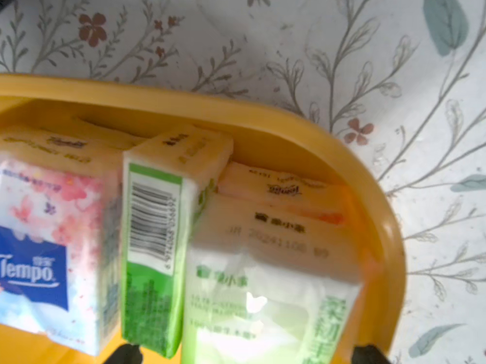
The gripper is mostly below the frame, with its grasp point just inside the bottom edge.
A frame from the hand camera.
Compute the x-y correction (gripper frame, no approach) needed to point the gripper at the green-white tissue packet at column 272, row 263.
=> right 0.006 m and up 0.022 m
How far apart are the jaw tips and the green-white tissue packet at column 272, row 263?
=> 0.027 m
